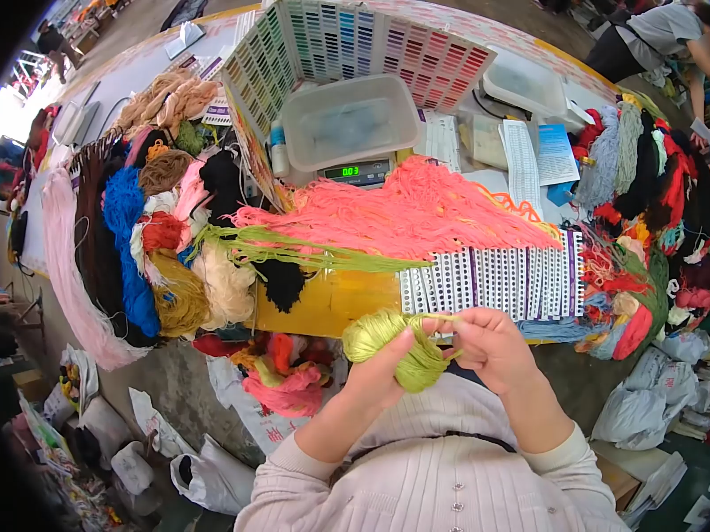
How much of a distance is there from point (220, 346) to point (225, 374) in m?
0.458

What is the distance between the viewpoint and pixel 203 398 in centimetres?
120.5

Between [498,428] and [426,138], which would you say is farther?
[426,138]

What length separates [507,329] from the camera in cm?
22.7

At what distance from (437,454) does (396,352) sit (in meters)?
0.138

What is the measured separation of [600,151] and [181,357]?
2.019m

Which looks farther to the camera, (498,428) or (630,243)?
(630,243)

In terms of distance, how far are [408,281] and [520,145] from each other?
0.489m

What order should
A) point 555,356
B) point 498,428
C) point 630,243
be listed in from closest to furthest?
point 498,428, point 630,243, point 555,356

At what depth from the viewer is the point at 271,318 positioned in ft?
2.104

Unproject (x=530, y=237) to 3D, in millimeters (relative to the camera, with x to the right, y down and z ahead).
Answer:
(438, -72, 583)

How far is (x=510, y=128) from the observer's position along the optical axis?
577mm

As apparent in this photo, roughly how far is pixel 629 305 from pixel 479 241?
24.42 inches

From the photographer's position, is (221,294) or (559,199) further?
(559,199)

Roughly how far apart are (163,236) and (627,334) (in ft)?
4.163

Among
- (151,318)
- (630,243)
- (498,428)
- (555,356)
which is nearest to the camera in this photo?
(498,428)

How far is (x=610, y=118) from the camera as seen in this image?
48.7cm

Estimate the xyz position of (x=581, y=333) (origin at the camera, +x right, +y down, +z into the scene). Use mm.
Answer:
(672, 213, 592)

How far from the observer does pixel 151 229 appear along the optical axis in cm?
43.0

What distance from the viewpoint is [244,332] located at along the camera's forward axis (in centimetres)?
63.2

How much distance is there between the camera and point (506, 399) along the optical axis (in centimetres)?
22.9

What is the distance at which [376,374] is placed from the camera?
23.4 centimetres

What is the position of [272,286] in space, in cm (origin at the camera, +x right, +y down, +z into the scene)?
(-19.4, 4.7, 62.0)
